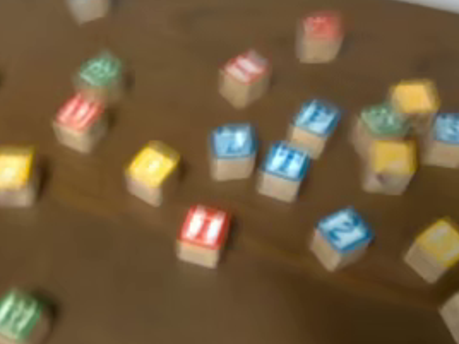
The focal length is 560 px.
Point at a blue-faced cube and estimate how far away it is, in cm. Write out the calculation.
Pixel: (233, 146)
Edges: (231, 124), (235, 178)
Span in pixels = sqrt((235 - 231)**2 + (178 - 124)**2) = 54 px
Physical span ~ 4.5 cm
Distance = focal length * physical span / span in pixels = 560 * 4.5 / 54 = 46.7 cm
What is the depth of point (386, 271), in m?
0.43
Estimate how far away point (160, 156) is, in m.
0.45
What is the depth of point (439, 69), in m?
0.53
